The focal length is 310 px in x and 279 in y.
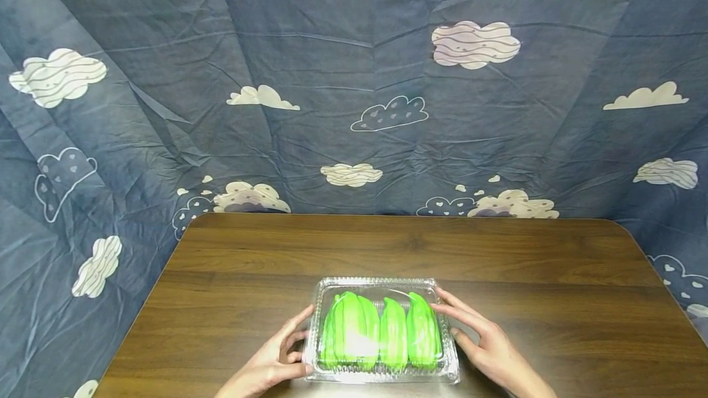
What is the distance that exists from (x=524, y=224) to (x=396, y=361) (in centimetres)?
43.0

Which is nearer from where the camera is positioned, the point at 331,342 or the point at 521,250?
the point at 331,342

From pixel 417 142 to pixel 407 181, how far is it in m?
0.112

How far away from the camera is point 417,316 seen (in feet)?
1.618

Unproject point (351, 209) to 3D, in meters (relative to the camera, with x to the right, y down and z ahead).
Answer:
(-0.006, 0.027, 0.713)

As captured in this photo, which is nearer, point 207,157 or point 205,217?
point 207,157

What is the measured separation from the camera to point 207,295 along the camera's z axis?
603 mm

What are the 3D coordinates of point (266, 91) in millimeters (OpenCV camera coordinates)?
(-145, -197, 504)

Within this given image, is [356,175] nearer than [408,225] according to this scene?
Yes

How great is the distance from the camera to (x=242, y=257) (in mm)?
662

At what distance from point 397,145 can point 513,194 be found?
28.1cm

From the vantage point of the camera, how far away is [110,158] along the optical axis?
1.708ft

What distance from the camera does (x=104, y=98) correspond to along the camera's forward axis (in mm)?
482

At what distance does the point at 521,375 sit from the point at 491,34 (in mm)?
501

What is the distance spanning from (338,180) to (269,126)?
17.5cm

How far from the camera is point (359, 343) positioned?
48.4cm

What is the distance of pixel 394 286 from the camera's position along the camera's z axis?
1.698ft

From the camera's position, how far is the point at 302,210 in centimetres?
72.6

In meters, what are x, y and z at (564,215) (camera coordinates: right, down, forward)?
(0.466, 0.040, 0.677)

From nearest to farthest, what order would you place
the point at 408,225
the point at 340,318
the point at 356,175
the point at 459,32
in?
the point at 459,32
the point at 340,318
the point at 356,175
the point at 408,225

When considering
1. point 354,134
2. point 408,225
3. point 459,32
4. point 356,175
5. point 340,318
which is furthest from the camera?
point 408,225

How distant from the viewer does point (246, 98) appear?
526 mm

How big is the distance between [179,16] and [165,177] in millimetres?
345
